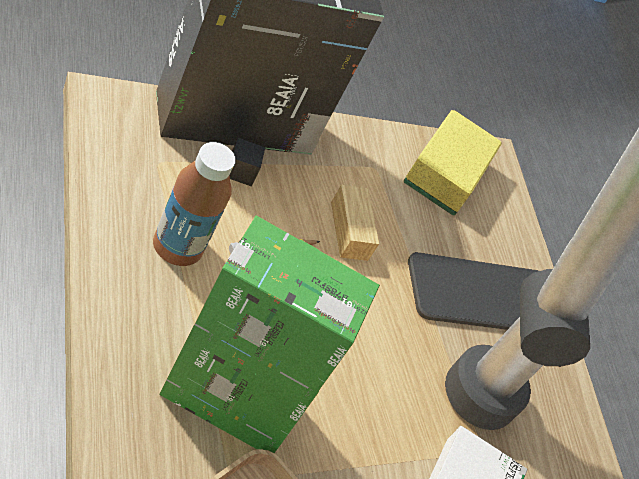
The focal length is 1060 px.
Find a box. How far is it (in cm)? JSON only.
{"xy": [269, 336], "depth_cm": 75.8}
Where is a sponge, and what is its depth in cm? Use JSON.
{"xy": [452, 162], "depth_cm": 109.7}
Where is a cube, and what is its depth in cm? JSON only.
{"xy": [246, 161], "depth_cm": 100.9}
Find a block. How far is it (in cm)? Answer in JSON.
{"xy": [354, 223], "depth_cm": 101.2}
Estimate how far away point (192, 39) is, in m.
0.944
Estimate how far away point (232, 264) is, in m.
0.731
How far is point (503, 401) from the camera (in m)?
0.937
